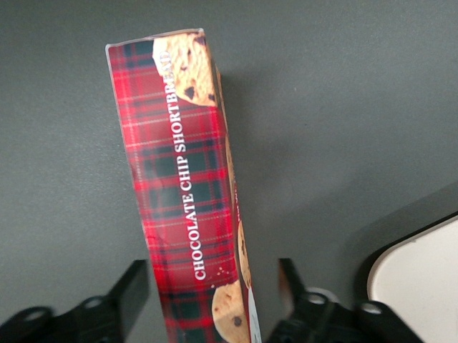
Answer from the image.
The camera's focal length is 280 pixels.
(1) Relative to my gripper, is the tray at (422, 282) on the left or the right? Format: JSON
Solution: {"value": "right"}
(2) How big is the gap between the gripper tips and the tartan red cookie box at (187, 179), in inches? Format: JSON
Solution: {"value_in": 2.9}
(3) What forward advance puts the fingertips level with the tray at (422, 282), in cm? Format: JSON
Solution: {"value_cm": 3.5}
